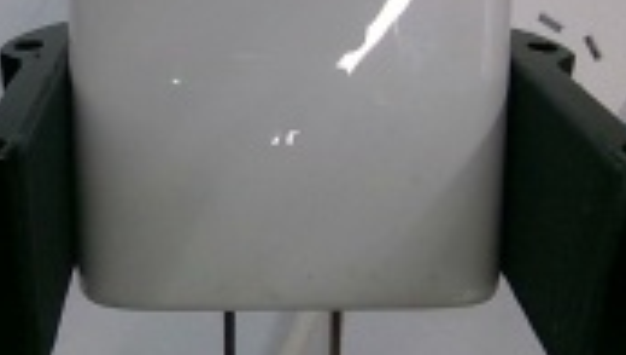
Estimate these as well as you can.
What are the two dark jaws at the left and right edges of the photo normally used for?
Gripping objects
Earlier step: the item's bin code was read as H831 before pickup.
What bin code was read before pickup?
H831
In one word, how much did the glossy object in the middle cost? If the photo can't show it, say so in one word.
Unknown
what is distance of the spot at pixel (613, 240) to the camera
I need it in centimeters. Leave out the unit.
7.9
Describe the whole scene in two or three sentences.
A glossy, pale grey object with rounded lower corners fills the middle of the view, with a dark gripper jaw on each side of it. Bright reflections show on its smooth surface. Behind it is a pale surface, with two thin dark lines below the object and a couple of small dark marks at the upper right.
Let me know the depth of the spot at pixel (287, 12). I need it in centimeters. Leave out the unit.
8.9
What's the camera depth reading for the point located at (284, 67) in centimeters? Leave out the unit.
9.0
